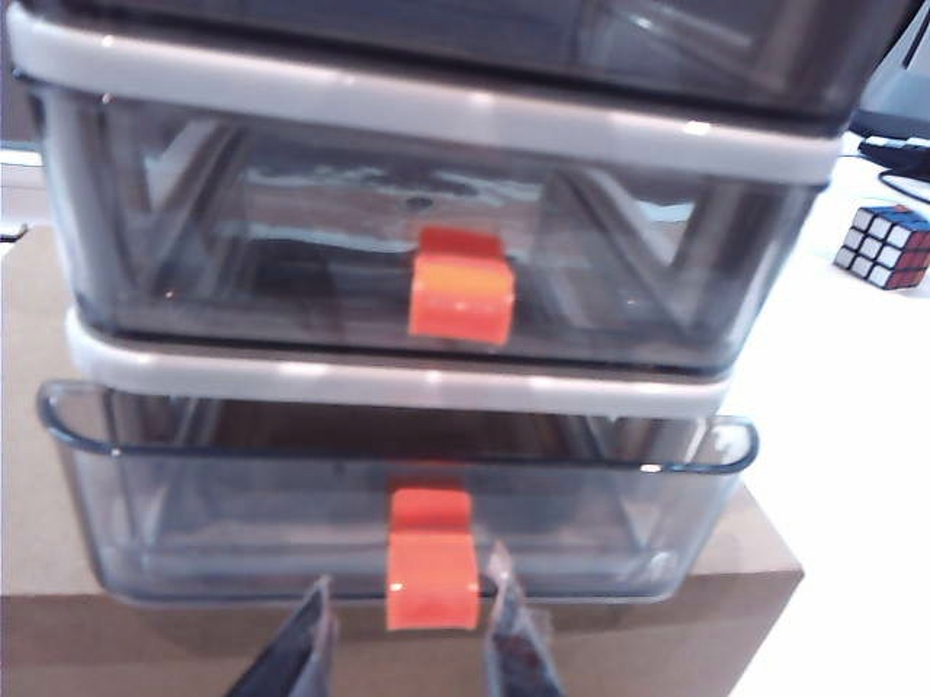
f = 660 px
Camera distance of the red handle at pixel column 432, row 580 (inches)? Looking through the camera, the red handle at pixel column 432, row 580 is about 4.8 in away.
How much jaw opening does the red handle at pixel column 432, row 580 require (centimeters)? Edge to edge, the red handle at pixel column 432, row 580 spans 1.7 cm.
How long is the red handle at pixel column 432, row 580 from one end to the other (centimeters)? Physically, the red handle at pixel column 432, row 580 is about 2.6 cm in length.
